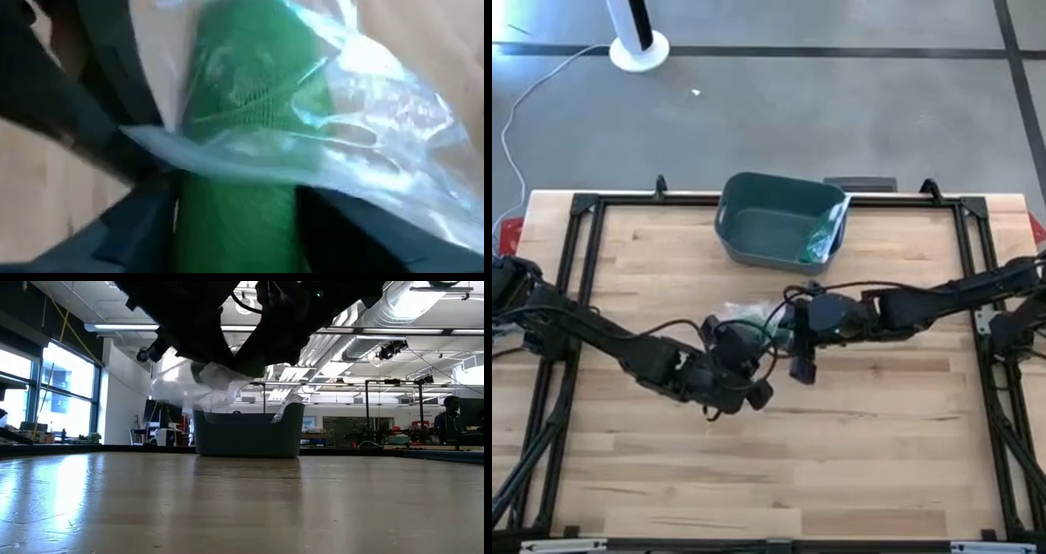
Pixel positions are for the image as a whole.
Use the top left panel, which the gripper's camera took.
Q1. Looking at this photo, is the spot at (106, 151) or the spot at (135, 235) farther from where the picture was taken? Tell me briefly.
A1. Looks like the spot at (106, 151).

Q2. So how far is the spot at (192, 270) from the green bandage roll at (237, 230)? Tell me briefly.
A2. Best guess: 13 mm.

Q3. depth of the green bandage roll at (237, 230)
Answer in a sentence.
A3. It's roughly 84 mm from the lens.

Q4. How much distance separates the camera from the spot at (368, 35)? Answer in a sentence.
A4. Its depth is about 346 mm.

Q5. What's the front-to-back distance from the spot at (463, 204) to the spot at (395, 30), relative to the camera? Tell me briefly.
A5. Close to 87 mm.

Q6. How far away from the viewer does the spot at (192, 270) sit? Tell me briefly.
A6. About 83 mm from the camera.

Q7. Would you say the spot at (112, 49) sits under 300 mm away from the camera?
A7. yes

